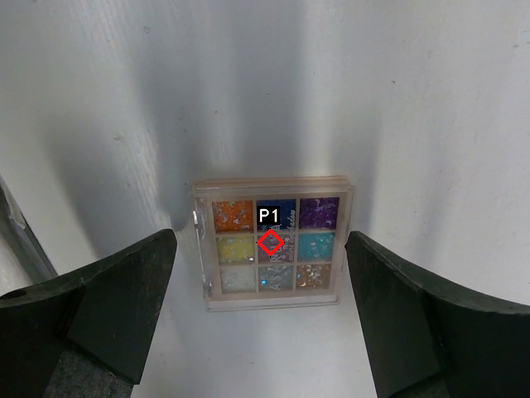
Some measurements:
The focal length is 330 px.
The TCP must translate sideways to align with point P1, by 0.5 centimetres right.
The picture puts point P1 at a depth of 15.9 centimetres.
